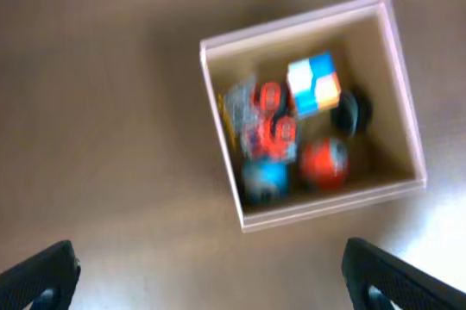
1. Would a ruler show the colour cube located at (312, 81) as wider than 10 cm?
No
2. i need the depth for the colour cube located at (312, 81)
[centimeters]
32.7
